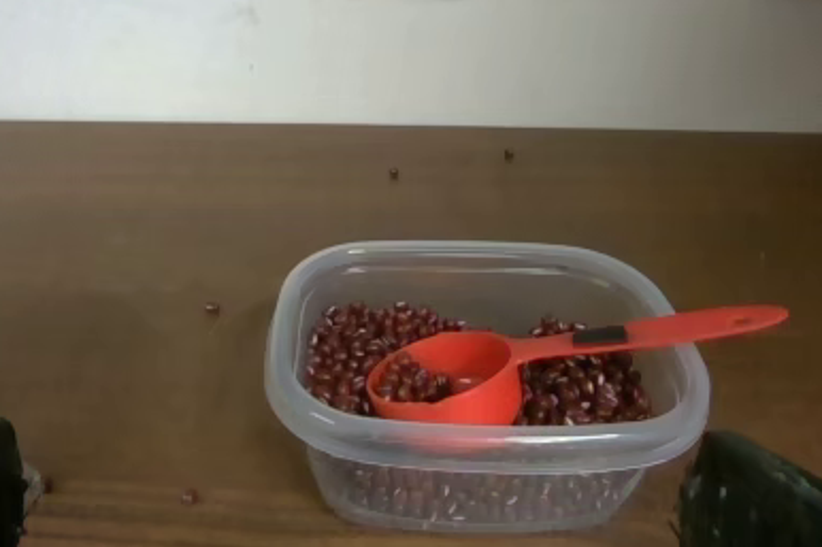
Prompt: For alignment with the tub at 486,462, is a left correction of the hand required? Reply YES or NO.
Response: NO

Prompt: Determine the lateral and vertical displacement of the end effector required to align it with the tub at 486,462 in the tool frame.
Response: right by 4.0 cm, then down by 9.8 cm

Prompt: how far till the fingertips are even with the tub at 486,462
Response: 9.7 cm

